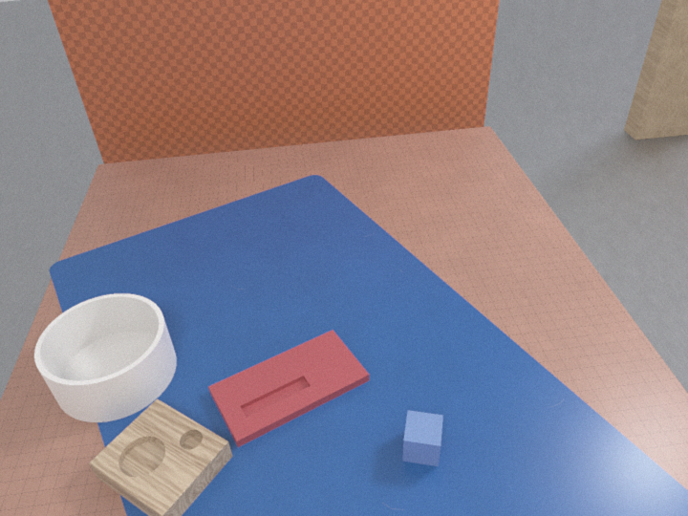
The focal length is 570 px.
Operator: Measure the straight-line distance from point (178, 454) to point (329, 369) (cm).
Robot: 14 cm
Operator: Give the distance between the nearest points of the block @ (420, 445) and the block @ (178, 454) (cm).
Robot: 13 cm
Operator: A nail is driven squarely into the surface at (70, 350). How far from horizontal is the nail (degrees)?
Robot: 0°
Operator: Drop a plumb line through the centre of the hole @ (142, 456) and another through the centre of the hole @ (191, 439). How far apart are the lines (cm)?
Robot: 4 cm
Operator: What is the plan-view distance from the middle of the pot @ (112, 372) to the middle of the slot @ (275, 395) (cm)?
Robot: 16 cm
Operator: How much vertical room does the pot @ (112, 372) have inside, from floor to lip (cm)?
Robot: 5 cm
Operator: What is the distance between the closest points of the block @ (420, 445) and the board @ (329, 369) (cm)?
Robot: 6 cm
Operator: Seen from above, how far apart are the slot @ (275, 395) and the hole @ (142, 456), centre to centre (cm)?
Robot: 11 cm
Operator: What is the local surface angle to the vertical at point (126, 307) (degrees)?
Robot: 0°
